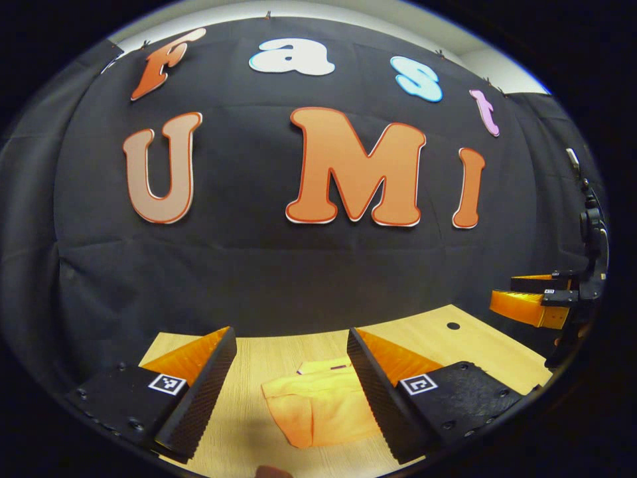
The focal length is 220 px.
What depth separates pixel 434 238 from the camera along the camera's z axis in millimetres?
602

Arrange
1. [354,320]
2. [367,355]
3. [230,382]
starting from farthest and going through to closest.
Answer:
[354,320], [230,382], [367,355]

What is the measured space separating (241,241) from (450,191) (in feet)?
2.06

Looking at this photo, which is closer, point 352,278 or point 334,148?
point 334,148

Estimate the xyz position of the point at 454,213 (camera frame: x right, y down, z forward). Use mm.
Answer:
(454, -96, 594)

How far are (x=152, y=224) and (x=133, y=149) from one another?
25.2 centimetres

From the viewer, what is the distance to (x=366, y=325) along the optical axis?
25.77 inches

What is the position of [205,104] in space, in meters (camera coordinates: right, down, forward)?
(-0.266, -0.388, 0.372)

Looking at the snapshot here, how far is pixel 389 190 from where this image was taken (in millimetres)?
500

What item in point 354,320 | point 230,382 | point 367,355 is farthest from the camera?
point 354,320

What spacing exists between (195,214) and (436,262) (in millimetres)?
736

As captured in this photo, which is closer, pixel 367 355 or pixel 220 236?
pixel 367 355

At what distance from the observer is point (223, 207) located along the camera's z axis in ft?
1.43

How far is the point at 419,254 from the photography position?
0.61 metres

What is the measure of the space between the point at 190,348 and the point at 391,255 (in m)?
0.56

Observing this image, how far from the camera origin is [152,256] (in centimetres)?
42.0

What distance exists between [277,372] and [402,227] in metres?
0.55

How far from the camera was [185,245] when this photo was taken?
435 millimetres

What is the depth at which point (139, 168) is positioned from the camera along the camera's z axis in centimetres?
36.8

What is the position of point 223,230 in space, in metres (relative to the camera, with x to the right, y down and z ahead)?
(-0.216, -0.022, 0.449)

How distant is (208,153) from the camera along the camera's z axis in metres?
0.40

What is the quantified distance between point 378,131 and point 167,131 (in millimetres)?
528

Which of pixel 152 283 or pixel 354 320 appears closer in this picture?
pixel 152 283
